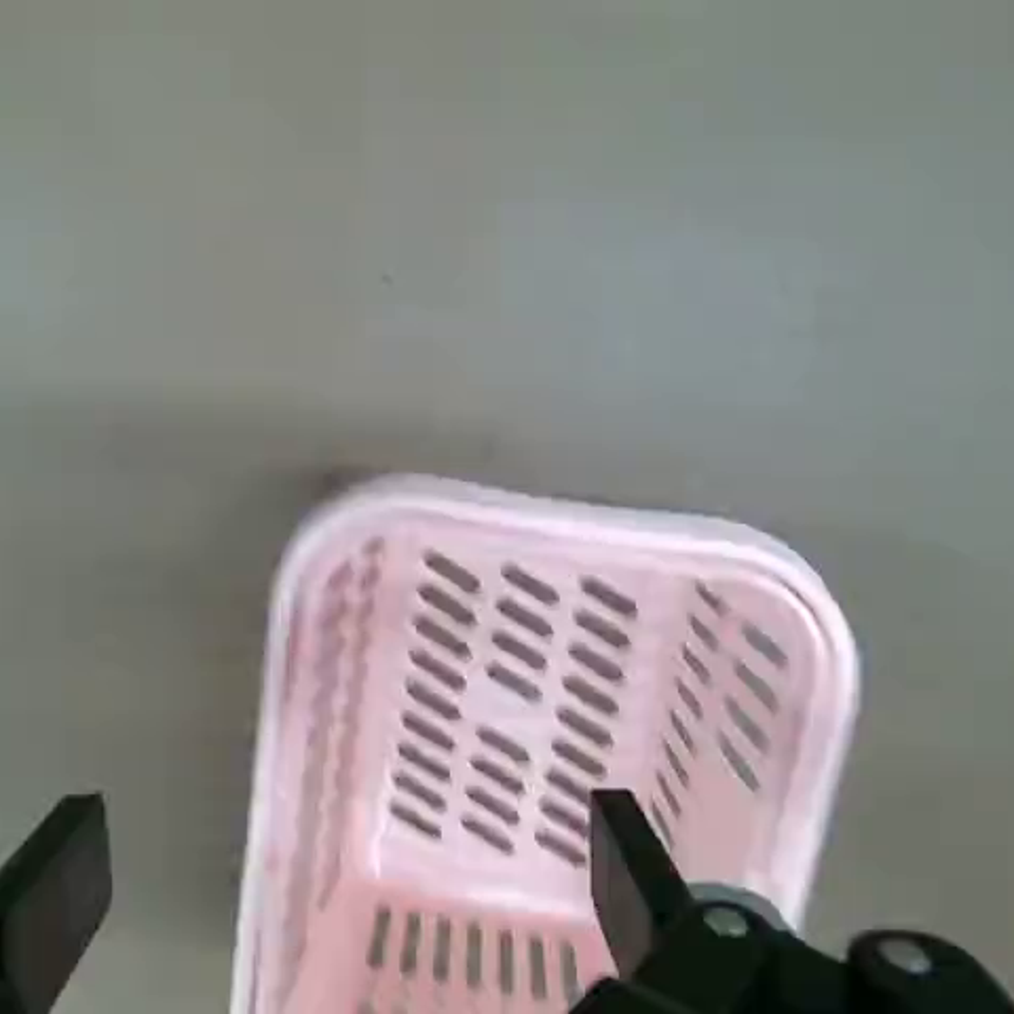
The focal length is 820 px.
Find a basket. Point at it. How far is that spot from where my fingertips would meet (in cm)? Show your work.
Where the fingertips would meet: pixel (357, 797), depth ~ 15.6 cm
Basket: pixel (548, 700), depth ~ 43.9 cm
Ahead = object depth - fingertip depth = 43.9 - 15.6 = 28.3 cm
Right of the fingertips ~ 8.7 cm
Down from the fingertips ~ 4.7 cm
Total distance = sqrt(ahead**2 + right**2 + down**2) = sqrt(28.3**2 + 8.7**2 + 4.7**2) = 30.0 cm
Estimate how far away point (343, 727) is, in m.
0.391
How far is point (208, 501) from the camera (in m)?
0.444
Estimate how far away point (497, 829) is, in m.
0.454
